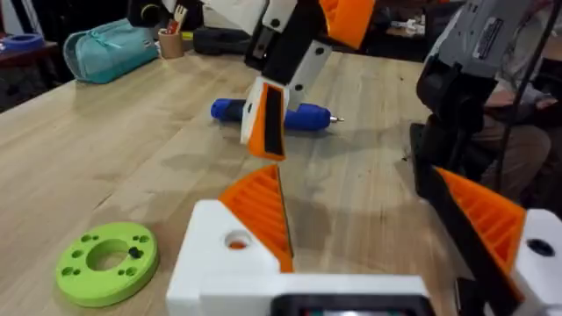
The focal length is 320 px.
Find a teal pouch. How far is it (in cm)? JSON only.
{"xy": [110, 47], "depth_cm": 68.0}
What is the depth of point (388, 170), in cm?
47.4
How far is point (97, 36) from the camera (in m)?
0.67
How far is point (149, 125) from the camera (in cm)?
54.7
